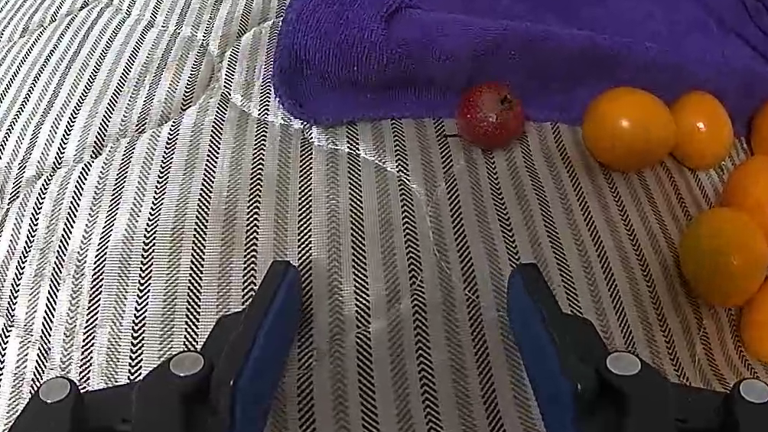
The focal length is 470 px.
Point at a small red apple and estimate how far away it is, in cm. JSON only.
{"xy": [486, 117], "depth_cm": 15.6}
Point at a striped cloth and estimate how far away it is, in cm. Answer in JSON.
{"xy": [99, 176], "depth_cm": 13.8}
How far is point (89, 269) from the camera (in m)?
0.116
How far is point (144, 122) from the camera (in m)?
0.156
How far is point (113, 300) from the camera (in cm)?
11.3
